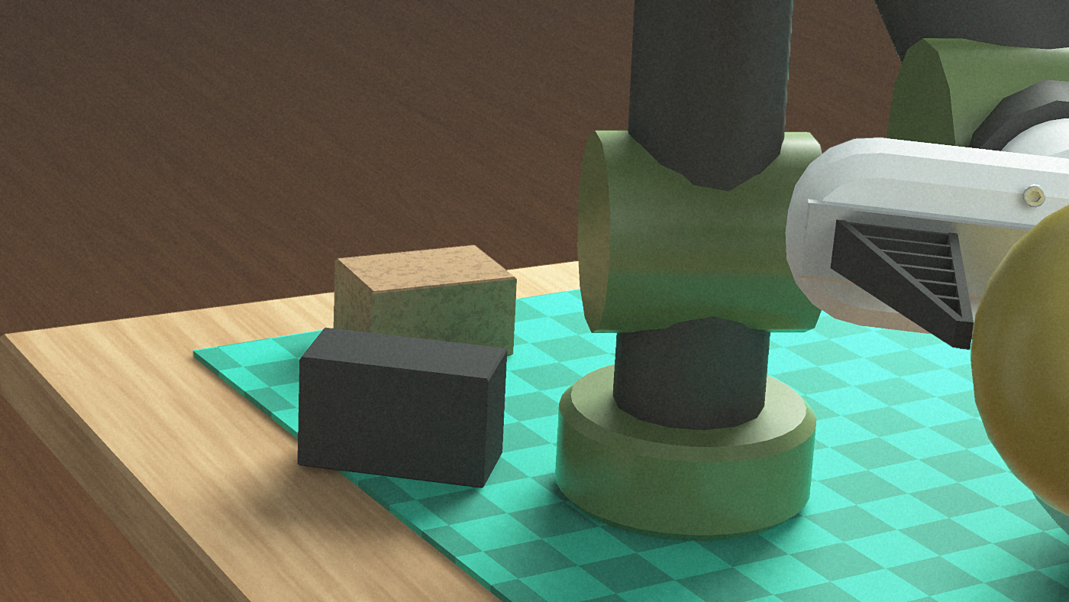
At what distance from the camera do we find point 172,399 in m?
1.04

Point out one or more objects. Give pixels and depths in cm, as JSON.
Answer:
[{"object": "box", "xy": [402, 407], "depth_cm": 96.5}]

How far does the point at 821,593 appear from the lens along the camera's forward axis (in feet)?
2.96

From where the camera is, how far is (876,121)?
173.75 inches

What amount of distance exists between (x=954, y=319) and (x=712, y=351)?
1.322 feet

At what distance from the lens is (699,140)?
90.7 centimetres

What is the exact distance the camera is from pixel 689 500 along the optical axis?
3.042 ft

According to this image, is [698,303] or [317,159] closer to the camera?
[698,303]

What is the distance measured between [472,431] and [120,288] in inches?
101.76

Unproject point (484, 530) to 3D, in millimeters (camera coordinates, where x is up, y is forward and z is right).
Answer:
(-79, 936, -17)

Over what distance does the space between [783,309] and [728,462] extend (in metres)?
0.06

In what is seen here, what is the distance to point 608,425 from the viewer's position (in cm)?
93.9

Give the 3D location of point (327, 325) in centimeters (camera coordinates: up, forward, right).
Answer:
(-1.0, 112.6, -8.6)

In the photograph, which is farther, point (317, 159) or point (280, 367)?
point (317, 159)

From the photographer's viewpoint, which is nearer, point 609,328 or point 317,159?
point 609,328

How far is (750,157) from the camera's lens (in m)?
0.91

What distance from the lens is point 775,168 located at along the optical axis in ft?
3.01

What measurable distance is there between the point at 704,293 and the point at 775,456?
0.06 metres
